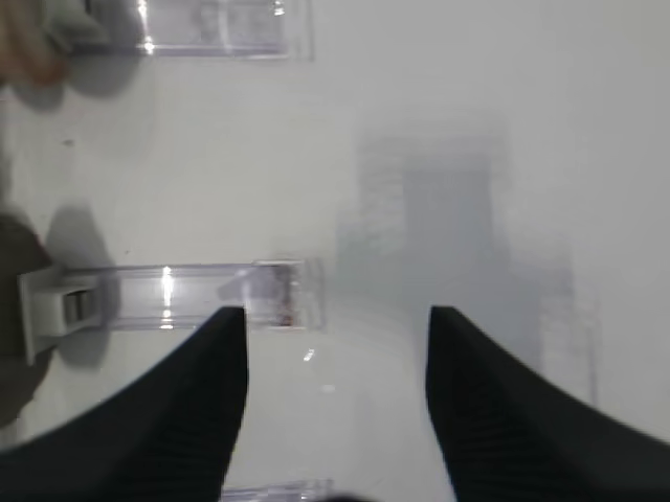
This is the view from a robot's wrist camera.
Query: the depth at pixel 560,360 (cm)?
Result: 29.4
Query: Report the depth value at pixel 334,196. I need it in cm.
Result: 27.9
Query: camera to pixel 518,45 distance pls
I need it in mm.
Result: 286
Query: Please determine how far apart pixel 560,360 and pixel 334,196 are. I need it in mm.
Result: 160
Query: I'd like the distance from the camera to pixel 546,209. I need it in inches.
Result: 11.4
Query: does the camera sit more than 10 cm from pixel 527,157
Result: yep
